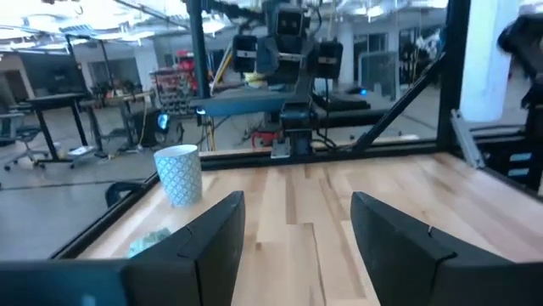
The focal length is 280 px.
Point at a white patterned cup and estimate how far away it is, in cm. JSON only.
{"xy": [176, 158], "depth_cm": 50.1}
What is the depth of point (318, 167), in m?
0.668
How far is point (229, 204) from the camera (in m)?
0.091
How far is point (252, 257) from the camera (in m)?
0.372
